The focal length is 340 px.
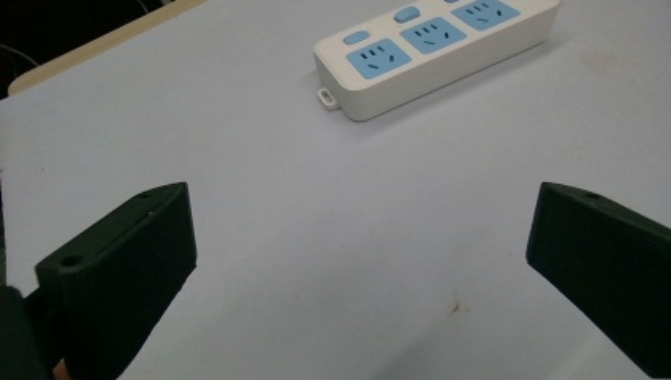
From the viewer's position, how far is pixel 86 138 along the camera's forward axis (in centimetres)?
28.2

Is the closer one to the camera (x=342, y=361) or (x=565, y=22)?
(x=342, y=361)

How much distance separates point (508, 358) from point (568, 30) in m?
0.24

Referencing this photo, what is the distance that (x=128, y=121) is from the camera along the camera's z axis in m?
0.28

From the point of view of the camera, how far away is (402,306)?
0.16m

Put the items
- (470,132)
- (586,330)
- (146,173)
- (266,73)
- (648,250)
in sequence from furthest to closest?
(266,73) > (146,173) > (470,132) > (586,330) > (648,250)

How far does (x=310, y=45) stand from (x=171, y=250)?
26.7 centimetres

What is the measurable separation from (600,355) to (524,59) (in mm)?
196

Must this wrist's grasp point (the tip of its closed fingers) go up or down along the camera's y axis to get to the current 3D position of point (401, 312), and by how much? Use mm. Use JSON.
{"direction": "down", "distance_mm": 56}

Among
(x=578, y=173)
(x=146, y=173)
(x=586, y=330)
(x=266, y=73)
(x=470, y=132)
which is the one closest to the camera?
(x=586, y=330)

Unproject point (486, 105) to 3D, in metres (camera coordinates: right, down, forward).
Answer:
(0.100, -0.056, 0.227)

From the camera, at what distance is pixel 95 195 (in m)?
0.24

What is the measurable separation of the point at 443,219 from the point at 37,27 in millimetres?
1804

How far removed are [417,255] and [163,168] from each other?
186 millimetres

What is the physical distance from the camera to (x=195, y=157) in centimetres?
24.7

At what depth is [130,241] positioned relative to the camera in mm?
67

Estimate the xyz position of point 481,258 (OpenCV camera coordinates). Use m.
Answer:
(0.072, 0.034, 0.170)

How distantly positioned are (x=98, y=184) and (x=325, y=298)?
192mm

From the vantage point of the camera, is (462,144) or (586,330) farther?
(462,144)

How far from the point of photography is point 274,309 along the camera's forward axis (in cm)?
17.3

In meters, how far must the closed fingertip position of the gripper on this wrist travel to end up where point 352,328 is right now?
0.08

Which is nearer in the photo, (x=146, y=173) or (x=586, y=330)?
(x=586, y=330)

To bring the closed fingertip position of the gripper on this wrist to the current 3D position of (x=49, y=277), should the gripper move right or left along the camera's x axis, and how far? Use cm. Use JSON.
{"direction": "left", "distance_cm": 5.7}

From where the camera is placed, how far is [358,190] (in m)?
0.21

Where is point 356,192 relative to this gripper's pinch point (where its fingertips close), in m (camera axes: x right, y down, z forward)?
(0.003, -0.001, 0.094)

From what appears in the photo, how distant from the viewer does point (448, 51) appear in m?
0.22

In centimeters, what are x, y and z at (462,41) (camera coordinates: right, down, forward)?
(8.3, -9.7, 22.4)
